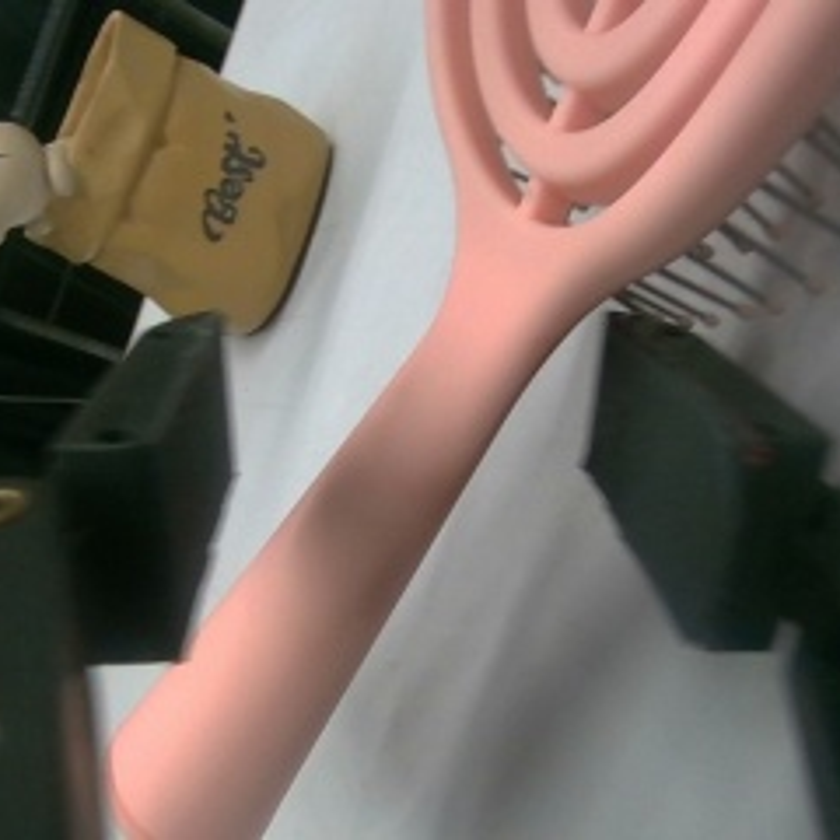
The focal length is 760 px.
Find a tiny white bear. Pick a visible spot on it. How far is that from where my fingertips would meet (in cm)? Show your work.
Where the fingertips would meet: pixel (409, 388), depth ≈ 10.8 cm
Tiny white bear: pixel (15, 176), depth ≈ 20.6 cm
Forward = object depth - fingertip depth = 20.6 - 10.8 = 9.8 cm
Right of the fingertips ≈ -10.3 cm
Down from the fingertips ≈ -6.2 cm
Total distance = √(forward² + right² + down²) = √(9.8² + (-10.3)² + (-6.2)²) = 15.5 cm
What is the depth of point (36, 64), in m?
1.292
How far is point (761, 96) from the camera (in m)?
0.061
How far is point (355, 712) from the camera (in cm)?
15.8
